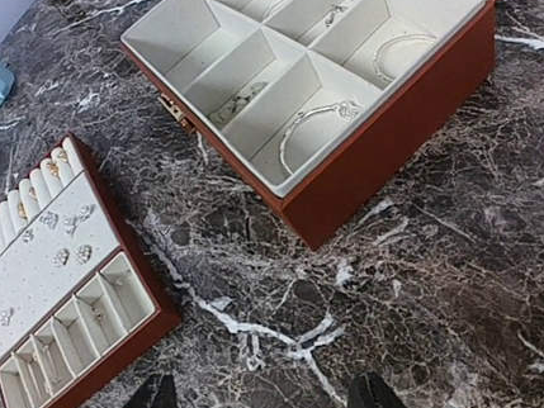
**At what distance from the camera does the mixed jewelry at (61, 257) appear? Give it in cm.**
28.8 cm

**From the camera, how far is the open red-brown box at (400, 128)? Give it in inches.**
8.8 in

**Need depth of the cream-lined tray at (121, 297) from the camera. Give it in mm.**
270 mm

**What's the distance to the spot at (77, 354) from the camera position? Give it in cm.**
26.4 cm

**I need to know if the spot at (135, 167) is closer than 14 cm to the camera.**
nope

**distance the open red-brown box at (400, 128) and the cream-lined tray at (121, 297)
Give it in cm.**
20.1 cm

